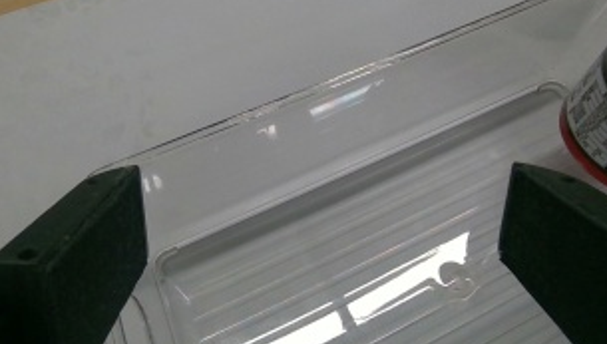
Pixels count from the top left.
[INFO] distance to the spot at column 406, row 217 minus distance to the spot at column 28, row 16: -0.092 metres.
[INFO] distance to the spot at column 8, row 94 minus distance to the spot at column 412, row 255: 0.062 metres.
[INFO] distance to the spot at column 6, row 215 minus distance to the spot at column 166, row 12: -0.083 metres.
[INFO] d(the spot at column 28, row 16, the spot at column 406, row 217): 0.310 metres.
